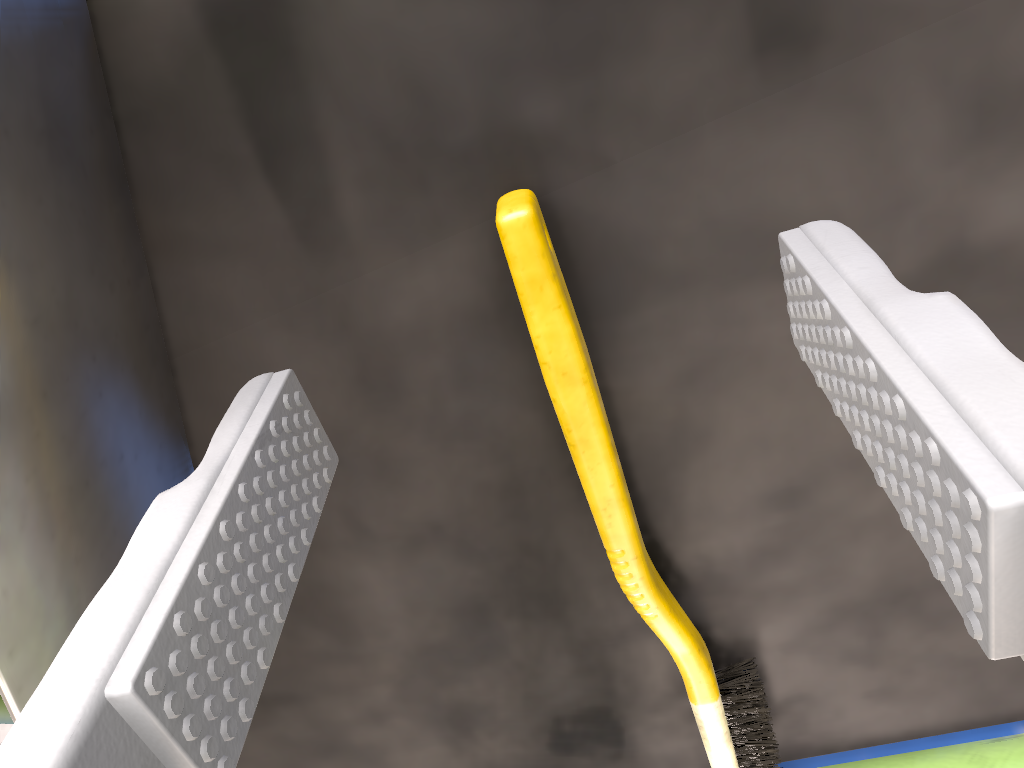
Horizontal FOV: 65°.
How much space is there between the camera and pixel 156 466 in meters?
0.182

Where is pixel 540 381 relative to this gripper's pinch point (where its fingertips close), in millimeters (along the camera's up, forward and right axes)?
(-6, 45, 2)

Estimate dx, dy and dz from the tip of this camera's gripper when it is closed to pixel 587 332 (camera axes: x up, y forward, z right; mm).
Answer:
(5, 38, 12)

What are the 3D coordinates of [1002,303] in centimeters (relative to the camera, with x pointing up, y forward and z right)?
(1.8, 17.9, 11.1)

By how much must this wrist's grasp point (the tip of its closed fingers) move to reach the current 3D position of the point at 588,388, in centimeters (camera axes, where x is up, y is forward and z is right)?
(-0.8, 2.9, 1.2)

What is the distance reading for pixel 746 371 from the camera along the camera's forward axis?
0.621 ft

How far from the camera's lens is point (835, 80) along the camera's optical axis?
155 millimetres

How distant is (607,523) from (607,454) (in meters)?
0.021

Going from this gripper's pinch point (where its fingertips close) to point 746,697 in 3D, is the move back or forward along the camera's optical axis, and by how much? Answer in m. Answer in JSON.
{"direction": "forward", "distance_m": 0.083}

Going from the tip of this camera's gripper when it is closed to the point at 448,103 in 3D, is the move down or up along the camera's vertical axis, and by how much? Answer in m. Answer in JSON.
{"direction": "up", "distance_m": 0.049}

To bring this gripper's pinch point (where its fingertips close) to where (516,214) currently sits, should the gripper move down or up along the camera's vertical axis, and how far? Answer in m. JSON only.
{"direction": "up", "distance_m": 0.026}

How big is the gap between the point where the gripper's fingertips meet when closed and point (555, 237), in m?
0.037

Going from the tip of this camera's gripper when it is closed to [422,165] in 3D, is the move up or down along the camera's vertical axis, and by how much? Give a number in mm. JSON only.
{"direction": "up", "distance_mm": 39}

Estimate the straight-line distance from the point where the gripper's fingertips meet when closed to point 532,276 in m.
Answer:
0.021

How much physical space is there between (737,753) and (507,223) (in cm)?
18.3

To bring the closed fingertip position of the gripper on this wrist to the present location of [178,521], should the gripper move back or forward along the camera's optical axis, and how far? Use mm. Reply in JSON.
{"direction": "back", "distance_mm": 37}

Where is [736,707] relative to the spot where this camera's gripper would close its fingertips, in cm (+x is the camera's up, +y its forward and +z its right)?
(-10.1, 8.7, 6.1)

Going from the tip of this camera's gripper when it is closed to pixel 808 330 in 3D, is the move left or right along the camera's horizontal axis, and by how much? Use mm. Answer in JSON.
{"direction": "right", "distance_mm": 41}

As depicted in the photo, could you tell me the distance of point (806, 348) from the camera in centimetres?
12.9
